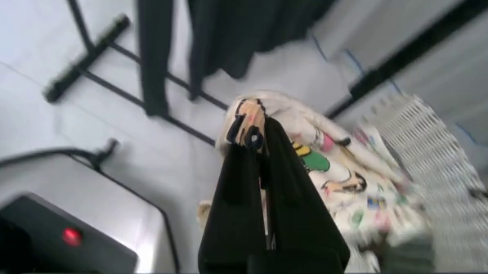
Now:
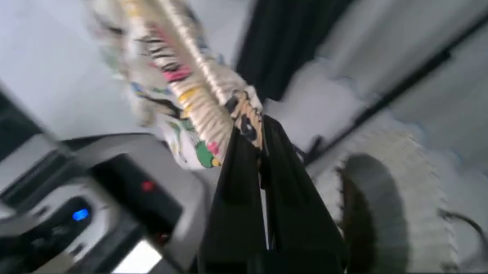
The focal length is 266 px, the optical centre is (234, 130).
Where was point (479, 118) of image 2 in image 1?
[459, 65]
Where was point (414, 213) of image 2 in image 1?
[432, 192]
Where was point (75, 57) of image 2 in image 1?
out of view
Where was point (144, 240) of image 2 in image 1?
out of view
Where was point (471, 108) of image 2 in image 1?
[451, 55]
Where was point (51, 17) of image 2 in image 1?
out of view
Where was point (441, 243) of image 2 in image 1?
[482, 230]
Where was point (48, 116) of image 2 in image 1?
out of view
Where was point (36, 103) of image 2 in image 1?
out of view
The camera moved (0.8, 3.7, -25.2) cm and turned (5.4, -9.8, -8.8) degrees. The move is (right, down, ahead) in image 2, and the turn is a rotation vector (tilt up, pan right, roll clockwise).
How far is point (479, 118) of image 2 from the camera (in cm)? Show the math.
Match in image 1: (459, 65)
Lens distortion: small
Without the rotation = (459, 65) rotated by (-5.4, 9.8, 8.8) degrees = (554, 126)
Disparity in x = 554 - 479 = 75 px
Pixels from centre = 554 - 234 = 320 px
Depth = (focal length * move right - pixels from centre * move ahead) / disparity = (266 * 0.8 - 320 * (-25.2)) / 75 = (212.8 - (-8064)) / 75 = 8276.8 / 75 = 110.4 cm
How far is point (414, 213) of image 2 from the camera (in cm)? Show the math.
Match in image 1: (432, 192)
Lens distortion: small
Without the rotation = (432, 192) rotated by (-5.4, 9.8, 8.8) degrees = (506, 272)
Disparity in x = 506 - 414 = 92 px
Pixels from centre = 506 - 234 = 272 px
Depth = (focal length * move right - pixels from centre * move ahead) / disparity = (266 * 0.8 - 272 * (-25.2)) / 92 = (212.8 - (-6854.4)) / 92 = 7067.2 / 92 = 76.8 cm
